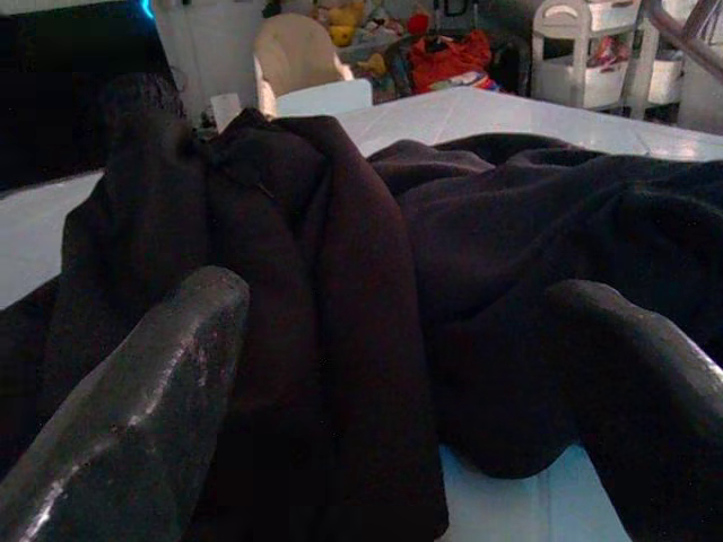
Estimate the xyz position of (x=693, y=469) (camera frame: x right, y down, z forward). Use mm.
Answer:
(42, 26, 60)

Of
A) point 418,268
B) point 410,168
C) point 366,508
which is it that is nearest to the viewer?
point 366,508

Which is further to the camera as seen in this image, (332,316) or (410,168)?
(410,168)

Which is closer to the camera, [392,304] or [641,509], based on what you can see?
[641,509]

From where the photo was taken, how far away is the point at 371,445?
135mm

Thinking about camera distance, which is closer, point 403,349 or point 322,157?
point 403,349

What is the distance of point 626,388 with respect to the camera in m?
0.07

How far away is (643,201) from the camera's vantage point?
0.14 meters

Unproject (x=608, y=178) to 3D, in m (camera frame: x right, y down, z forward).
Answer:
(0.087, -0.032, 0.167)

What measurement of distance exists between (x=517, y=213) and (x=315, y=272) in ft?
0.27

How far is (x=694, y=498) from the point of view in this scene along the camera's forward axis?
0.06 m

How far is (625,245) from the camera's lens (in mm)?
142

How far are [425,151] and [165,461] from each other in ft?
0.93

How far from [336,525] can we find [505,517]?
0.189 ft

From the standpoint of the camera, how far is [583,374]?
0.09 meters

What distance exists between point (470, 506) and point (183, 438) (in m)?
0.12

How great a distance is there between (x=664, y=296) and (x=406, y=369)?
0.263 ft

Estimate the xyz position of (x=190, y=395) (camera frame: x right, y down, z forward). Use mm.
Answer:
(-26, 19, 68)

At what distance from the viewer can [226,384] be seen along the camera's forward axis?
8.0cm

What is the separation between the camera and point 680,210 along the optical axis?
0.14 metres

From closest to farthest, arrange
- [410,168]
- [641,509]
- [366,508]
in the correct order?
[641,509] → [366,508] → [410,168]

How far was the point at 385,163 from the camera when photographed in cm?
28.9

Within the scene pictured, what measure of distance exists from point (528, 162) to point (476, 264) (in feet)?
0.31
